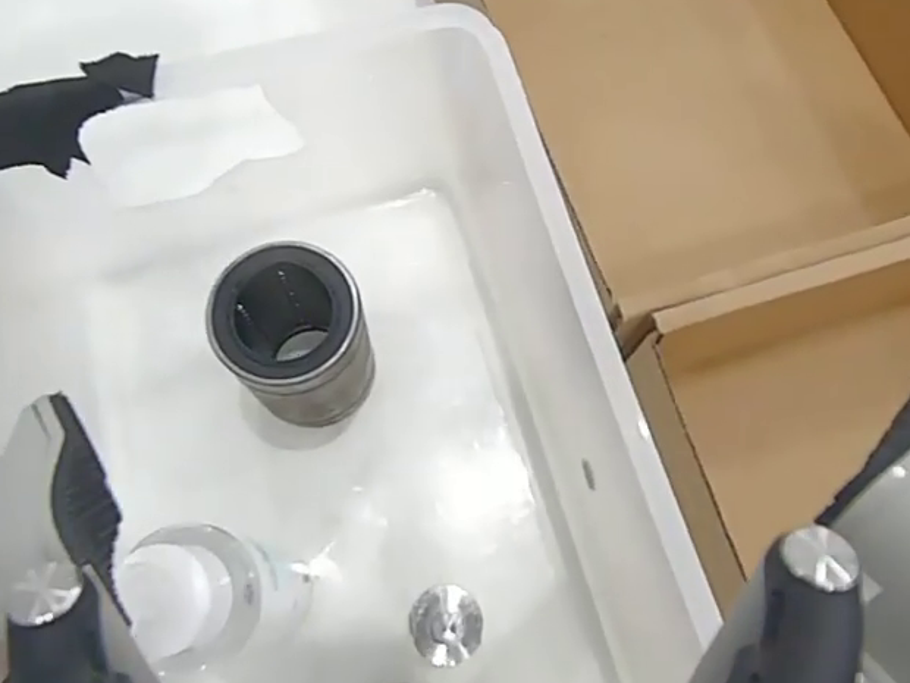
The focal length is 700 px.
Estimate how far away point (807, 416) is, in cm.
29.1
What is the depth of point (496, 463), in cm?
28.6
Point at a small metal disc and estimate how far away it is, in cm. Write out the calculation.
Position in the image: (445, 624)
Opposite edges: (446, 585), (446, 667)
Span in pixels = 667 - 585 = 82 px
Actual span: about 3.0 cm
Depth = focal length * actual span / span in pixels = 700 * 3.0 / 82 = 25.6 cm
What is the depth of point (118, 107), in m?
0.228
